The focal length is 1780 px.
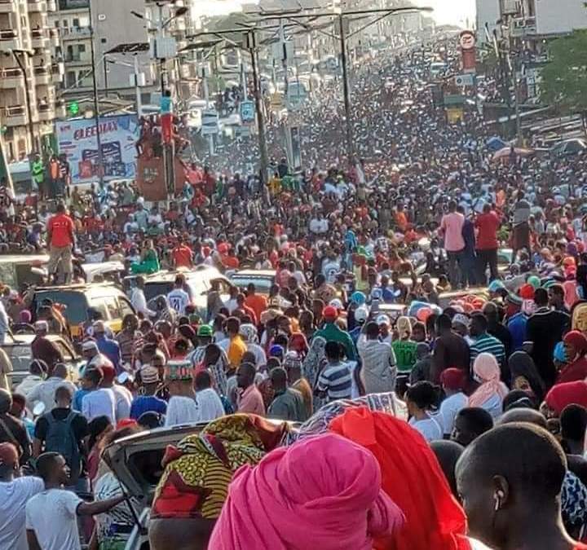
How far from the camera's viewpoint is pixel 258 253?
29.8 metres

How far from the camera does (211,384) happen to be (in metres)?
11.7

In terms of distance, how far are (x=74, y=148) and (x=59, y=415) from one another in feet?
154

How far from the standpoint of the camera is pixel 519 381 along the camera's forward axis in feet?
35.7

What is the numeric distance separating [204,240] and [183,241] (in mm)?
441

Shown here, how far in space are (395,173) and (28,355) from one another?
143ft

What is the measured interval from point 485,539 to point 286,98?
6676 centimetres

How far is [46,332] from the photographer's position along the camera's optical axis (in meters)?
18.6

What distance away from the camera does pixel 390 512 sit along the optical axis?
326 cm

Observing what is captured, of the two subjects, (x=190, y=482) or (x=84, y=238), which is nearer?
(x=190, y=482)

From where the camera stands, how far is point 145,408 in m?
11.7

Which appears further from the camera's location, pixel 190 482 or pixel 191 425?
pixel 191 425

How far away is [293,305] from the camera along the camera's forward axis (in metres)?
19.7

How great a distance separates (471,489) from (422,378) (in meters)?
8.51

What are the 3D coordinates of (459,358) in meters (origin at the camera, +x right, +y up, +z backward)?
(1.10, -0.56, -11.78)

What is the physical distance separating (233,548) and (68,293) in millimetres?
18968

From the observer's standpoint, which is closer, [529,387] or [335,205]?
[529,387]

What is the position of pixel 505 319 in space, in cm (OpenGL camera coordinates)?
(178, -38, -1495)

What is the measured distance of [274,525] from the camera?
3.11 meters

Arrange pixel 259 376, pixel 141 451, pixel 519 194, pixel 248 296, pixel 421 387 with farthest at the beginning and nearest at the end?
pixel 519 194, pixel 248 296, pixel 259 376, pixel 421 387, pixel 141 451

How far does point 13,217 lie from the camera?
135ft

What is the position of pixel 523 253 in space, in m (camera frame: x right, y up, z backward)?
(3.21, 0.30, -24.92)

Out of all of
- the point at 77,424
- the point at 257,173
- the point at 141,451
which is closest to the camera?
the point at 141,451
